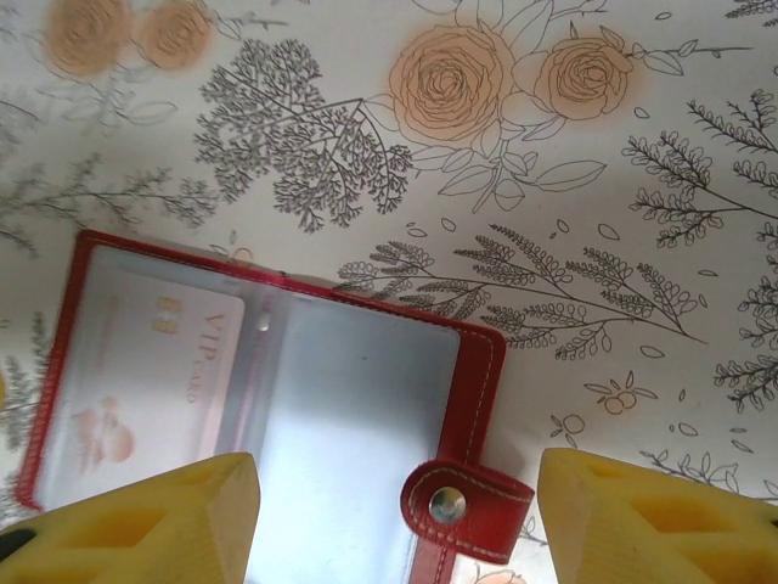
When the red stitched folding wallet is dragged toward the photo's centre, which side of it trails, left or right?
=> left
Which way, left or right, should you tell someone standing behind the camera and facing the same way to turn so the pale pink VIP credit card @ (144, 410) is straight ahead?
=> left
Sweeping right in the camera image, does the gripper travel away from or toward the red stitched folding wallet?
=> away from
